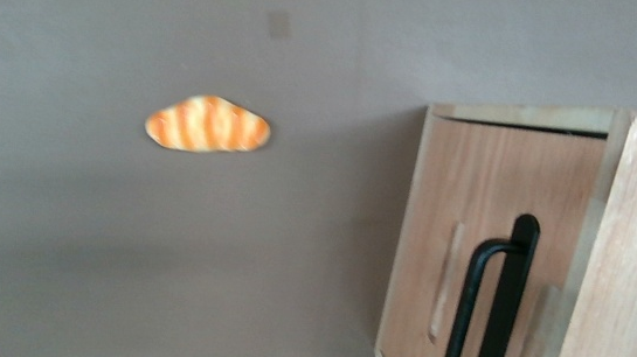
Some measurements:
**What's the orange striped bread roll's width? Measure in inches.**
Roughly 2.4 in.

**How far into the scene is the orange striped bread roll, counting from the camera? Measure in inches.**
Roughly 19.8 in.

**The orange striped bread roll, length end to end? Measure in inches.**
Roughly 5.3 in.

